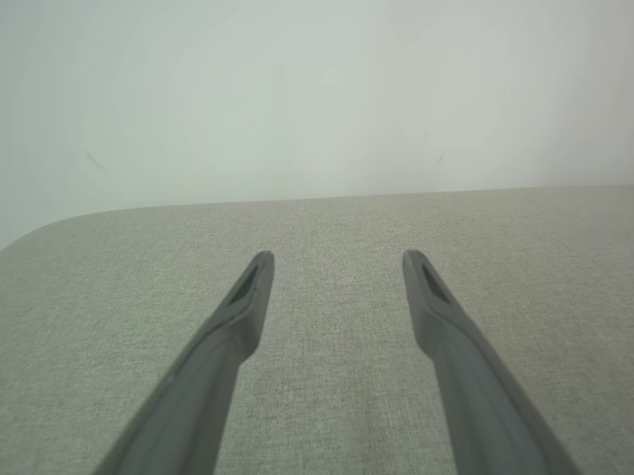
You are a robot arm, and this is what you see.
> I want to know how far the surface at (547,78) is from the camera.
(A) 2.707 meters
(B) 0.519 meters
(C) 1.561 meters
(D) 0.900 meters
B
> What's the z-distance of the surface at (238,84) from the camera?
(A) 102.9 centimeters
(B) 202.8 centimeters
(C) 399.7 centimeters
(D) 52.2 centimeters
D
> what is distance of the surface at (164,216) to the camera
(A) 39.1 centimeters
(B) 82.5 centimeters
A
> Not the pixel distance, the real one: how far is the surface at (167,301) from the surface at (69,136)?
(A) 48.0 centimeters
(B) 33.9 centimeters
A
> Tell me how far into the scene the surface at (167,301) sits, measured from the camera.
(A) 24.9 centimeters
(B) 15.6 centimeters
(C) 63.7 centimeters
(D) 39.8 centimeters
A
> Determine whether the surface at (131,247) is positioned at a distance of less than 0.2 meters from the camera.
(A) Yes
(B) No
B
